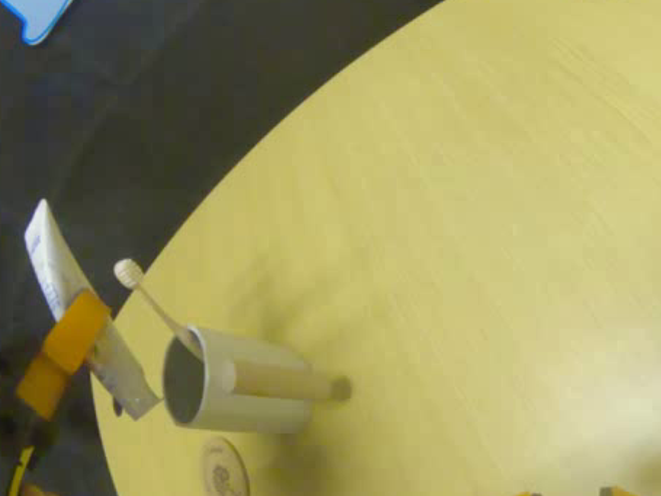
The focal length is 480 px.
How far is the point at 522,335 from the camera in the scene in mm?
273

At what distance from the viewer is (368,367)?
0.348 metres

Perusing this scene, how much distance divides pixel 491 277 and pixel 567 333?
0.072 m

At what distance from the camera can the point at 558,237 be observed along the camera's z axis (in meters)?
0.282

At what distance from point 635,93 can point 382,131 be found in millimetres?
231

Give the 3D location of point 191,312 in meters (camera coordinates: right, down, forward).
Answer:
(-0.170, 0.074, 0.545)

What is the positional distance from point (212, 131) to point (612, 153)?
53.1 centimetres

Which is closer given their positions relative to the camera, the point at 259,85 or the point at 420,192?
the point at 420,192

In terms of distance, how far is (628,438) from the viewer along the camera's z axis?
7.83 inches

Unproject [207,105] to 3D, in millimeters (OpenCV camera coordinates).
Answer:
(-187, -215, 618)

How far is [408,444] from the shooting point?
0.987 feet

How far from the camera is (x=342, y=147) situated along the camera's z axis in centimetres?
47.6

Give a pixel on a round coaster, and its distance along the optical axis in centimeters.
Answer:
(224,476), 42.0 centimeters

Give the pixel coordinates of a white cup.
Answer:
(247, 394)

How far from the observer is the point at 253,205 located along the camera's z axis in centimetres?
53.7

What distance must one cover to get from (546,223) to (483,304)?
75 millimetres

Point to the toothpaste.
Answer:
(53, 274)

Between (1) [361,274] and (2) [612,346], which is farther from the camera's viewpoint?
(1) [361,274]

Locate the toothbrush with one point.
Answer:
(134, 281)

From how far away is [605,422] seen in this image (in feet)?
0.697

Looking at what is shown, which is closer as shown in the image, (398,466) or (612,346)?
(612,346)
